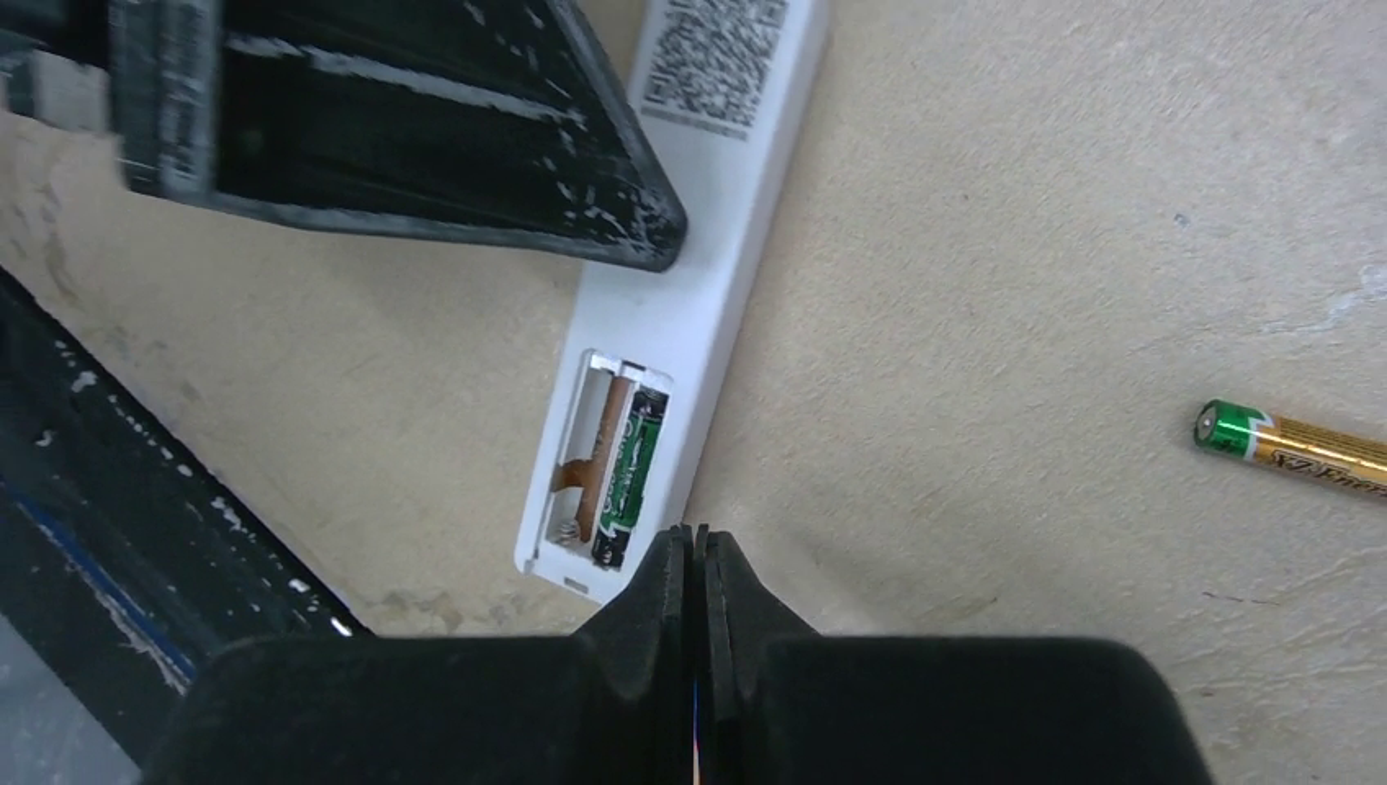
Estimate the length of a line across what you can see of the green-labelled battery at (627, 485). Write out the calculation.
Actual span ≈ 4.6 cm
Edges: (605, 567), (653, 390)
Span in pixels = sqrt((653 - 605)^2 + (567 - 390)^2) = 183 px
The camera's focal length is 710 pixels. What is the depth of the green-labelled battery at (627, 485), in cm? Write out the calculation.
Depth = focal length * actual span / span in pixels = 710 * 4.6 / 183 = 17.8 cm
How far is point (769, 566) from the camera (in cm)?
18.0
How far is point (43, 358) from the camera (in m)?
0.25
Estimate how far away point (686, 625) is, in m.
0.09
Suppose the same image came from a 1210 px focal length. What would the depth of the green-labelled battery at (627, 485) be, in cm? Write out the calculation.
Depth = focal length * actual span / span in pixels = 1210 * 4.6 / 183 = 30.4 cm
